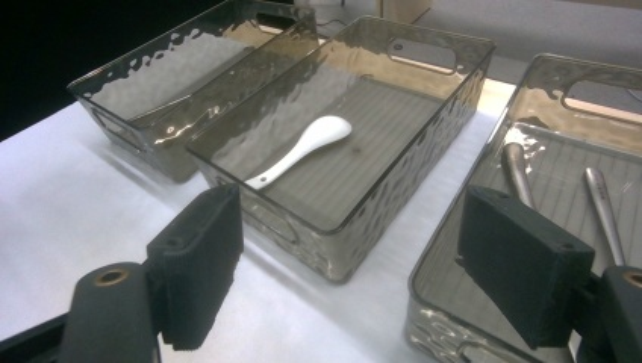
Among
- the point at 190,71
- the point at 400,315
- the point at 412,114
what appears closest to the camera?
the point at 400,315

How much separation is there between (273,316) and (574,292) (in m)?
0.210

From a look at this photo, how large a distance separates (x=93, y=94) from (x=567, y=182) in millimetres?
492

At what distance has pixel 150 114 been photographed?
43.0cm

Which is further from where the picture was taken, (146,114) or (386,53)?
(146,114)

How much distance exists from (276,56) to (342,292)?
0.272m

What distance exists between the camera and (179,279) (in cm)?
6.4

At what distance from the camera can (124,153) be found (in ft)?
1.268

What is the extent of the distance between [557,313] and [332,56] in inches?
13.48

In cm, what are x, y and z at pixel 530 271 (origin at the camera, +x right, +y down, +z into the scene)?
(4.6, 2.0, 7.1)

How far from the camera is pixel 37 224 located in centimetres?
32.9

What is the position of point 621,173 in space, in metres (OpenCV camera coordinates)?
(0.263, -0.007, 0.285)

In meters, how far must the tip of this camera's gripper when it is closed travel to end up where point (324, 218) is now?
0.180

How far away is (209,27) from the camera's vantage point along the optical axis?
18.17 inches

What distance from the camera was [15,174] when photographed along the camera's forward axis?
384 mm

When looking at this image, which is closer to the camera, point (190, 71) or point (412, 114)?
point (412, 114)

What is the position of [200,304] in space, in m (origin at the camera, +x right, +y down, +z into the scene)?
(-0.025, 0.026, 0.069)

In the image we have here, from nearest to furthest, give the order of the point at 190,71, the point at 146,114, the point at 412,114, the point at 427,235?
the point at 427,235 < the point at 412,114 < the point at 146,114 < the point at 190,71

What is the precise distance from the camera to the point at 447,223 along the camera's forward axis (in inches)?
7.89

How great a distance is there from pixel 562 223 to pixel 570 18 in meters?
1.348

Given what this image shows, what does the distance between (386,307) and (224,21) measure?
44.5 cm

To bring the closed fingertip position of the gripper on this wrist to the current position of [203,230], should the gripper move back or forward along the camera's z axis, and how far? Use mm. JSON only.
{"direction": "back", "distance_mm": 41}

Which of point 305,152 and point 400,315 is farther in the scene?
point 305,152

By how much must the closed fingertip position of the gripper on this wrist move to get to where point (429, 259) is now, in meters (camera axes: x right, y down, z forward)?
(0.051, 0.037, 0.070)

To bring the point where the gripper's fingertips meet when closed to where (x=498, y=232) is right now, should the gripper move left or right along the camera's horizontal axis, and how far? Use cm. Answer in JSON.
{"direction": "right", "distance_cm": 3.5}

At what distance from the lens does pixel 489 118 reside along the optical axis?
0.352 meters

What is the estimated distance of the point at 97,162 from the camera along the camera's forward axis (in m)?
0.380
